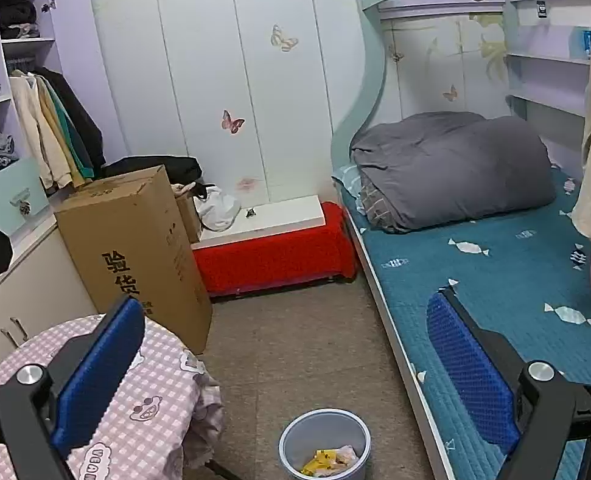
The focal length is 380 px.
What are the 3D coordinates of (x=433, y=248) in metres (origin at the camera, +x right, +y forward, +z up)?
(0.517, 1.347, -0.041)

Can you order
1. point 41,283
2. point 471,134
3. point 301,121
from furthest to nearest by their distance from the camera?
point 301,121, point 471,134, point 41,283

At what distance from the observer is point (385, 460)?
1.062 meters

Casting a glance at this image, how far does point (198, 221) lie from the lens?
188.2 centimetres

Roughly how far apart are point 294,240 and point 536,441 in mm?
1774

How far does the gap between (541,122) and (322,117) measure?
129.3cm

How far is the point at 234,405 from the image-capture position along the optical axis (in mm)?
1393

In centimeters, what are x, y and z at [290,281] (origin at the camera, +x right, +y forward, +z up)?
(-2.8, 193.8, -21.7)

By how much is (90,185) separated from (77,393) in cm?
172.3

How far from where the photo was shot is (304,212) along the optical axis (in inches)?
76.40

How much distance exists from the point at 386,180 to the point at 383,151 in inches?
10.37

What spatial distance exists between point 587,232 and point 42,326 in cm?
173.3

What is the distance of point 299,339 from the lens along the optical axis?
5.528 ft

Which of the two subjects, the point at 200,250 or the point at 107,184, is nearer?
the point at 107,184

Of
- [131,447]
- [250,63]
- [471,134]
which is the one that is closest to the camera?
[131,447]

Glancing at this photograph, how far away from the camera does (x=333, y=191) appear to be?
6.942 ft

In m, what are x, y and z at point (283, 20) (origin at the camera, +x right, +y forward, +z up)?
(-0.054, 1.657, 1.094)

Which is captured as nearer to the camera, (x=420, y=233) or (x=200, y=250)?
(x=420, y=233)

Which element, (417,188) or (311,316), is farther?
(311,316)

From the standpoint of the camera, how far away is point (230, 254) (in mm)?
1842

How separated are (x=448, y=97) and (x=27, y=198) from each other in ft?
7.120

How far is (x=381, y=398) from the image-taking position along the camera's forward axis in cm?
129.8

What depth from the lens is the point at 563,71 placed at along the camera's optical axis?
1.352 meters
